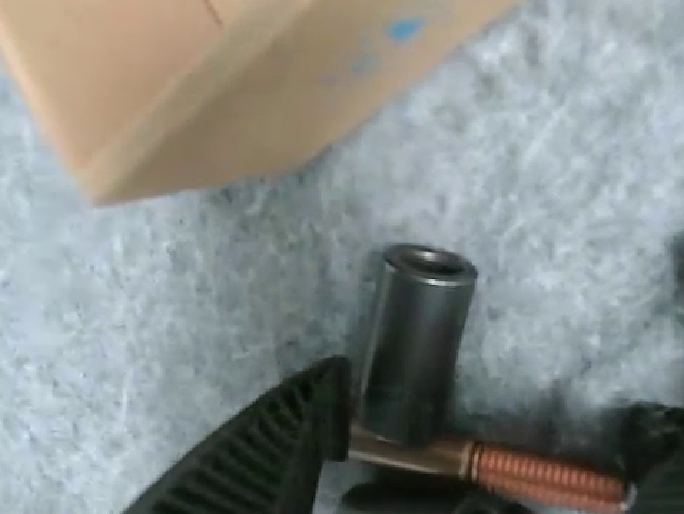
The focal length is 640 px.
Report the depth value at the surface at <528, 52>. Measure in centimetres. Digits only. 8.3
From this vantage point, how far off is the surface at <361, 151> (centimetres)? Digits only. 10.0
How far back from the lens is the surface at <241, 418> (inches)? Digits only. 4.0
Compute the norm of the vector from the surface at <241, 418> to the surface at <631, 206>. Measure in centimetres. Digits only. 6.6
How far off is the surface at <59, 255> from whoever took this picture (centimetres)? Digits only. 14.3
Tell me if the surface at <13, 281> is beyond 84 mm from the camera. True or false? true
